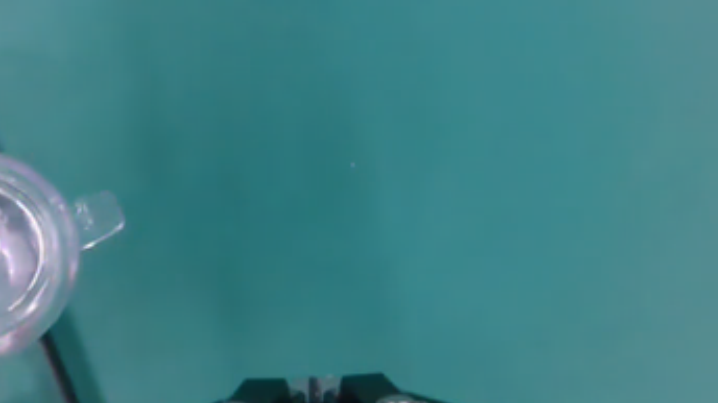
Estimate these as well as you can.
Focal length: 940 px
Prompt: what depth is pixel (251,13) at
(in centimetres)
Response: ~44.3 cm

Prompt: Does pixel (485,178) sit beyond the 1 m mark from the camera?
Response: No

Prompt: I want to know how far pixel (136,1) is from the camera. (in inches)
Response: ~17.3 in

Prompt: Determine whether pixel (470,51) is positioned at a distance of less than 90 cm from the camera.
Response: Yes

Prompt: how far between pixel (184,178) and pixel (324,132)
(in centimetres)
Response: ~7.1 cm

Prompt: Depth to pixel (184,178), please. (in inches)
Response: ~17.8 in

